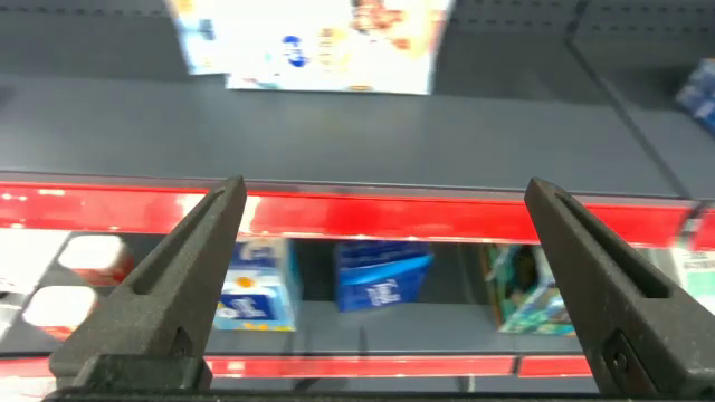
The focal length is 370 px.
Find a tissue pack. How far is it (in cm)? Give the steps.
Location: (313, 45)
Endpoints: (222, 46), (438, 46)
Size in pixels = 438 - 222 = 216 px
True size: about 20.1 cm
Distance = focal length * true size / size in pixels = 370 * 20.1 / 216 = 34.4 cm
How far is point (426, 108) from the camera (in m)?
0.374
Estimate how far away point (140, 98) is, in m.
0.363
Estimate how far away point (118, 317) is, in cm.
7.1
